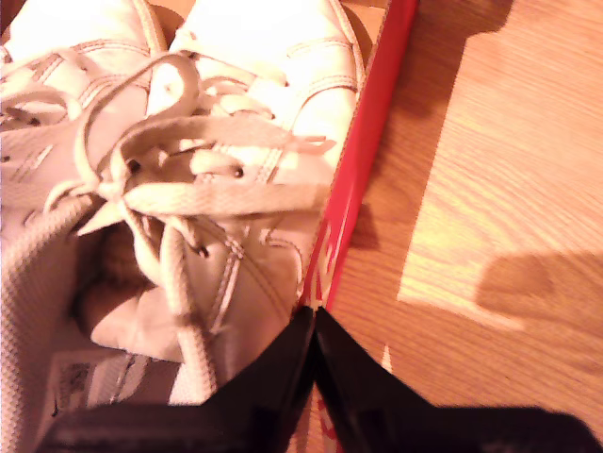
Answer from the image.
Query: I want to know how far pixel x=115, y=76 is from the camera. Use millimeters.
Result: Roughly 202 millimetres
Query: I need to know: is pixel x=476, y=105 over 90 millimetres from the camera?
Result: Yes
Query: how far is it pixel x=562, y=232 to pixel x=476, y=105
Use millimeters.
Result: Roughly 74 millimetres
